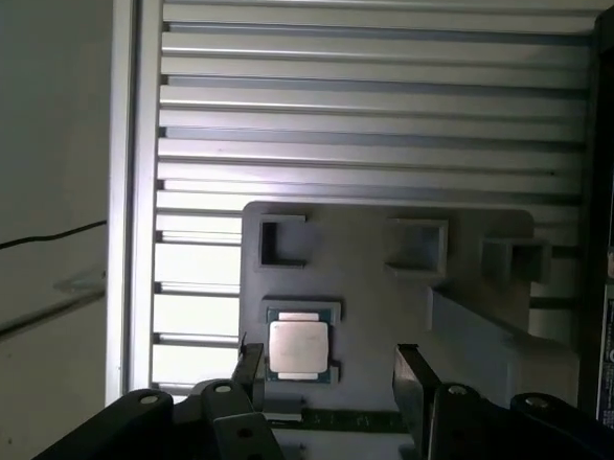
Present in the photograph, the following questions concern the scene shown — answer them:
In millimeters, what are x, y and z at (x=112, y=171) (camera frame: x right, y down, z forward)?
(-149, -45, 313)

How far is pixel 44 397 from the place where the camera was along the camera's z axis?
1160 mm

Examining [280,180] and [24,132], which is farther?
[24,132]

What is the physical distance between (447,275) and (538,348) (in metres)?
0.137

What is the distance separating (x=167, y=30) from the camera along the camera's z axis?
0.311 meters

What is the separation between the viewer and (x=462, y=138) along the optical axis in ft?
1.029

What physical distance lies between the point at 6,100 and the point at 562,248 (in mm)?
1371

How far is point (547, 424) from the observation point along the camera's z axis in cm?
9.5

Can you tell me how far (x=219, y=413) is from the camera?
0.326 ft

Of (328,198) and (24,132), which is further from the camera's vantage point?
(24,132)

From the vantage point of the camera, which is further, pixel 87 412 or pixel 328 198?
pixel 87 412

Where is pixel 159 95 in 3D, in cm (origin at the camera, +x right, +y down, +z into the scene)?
(-11.2, -10.2, 31.2)

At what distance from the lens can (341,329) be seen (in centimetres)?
31.0

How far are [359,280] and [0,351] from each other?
4.214 feet

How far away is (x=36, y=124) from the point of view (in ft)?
3.719

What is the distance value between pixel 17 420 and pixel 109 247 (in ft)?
3.992

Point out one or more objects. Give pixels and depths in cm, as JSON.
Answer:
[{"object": "cpu", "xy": [297, 344], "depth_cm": 29.5}]

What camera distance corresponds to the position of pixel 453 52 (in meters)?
0.311
